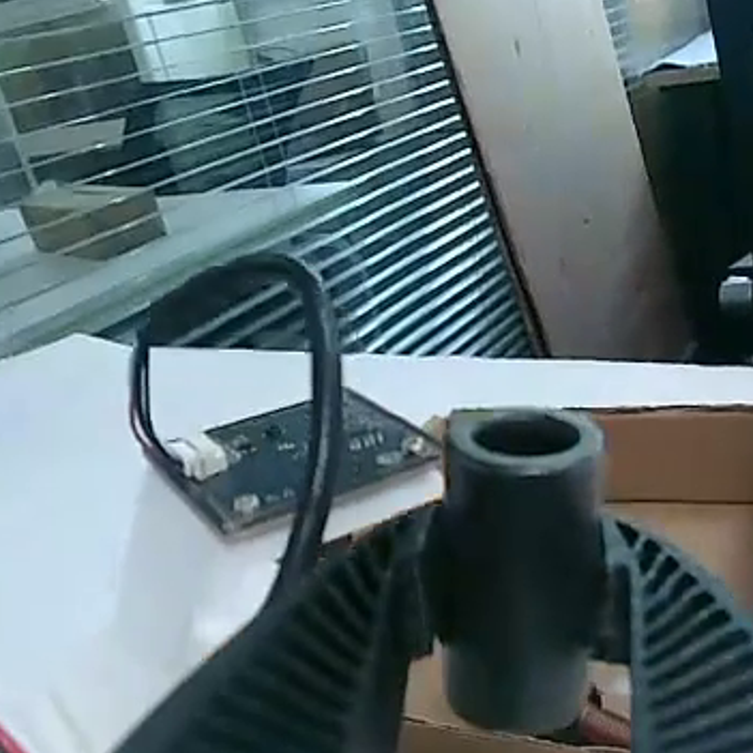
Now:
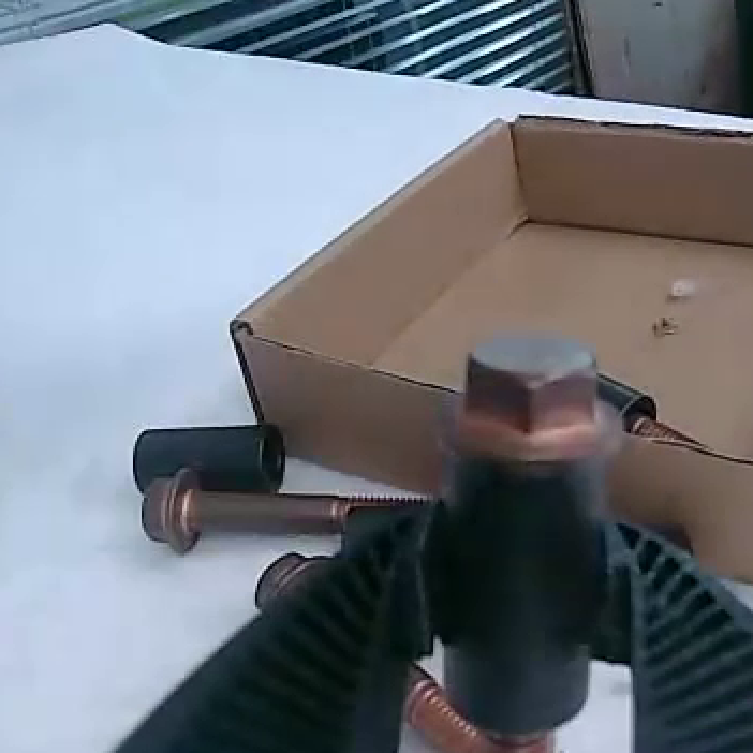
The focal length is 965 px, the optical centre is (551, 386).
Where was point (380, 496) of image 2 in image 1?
out of view
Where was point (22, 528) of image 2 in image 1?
out of view
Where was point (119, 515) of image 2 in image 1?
out of view
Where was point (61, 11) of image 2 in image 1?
[32, 318]
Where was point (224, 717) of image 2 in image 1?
on the gripper
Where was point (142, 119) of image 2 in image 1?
[114, 422]
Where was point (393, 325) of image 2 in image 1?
hidden
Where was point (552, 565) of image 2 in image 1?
on the gripper
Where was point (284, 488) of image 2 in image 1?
out of view
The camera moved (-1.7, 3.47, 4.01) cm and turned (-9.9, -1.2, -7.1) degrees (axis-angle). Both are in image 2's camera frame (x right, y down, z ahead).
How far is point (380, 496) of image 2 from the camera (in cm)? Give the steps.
Match in image 1: out of view, so can't triangulate
Depth ≈ 24.6 cm
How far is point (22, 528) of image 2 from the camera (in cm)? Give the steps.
Match in image 1: out of view, so can't triangulate
Depth ≈ 24.0 cm
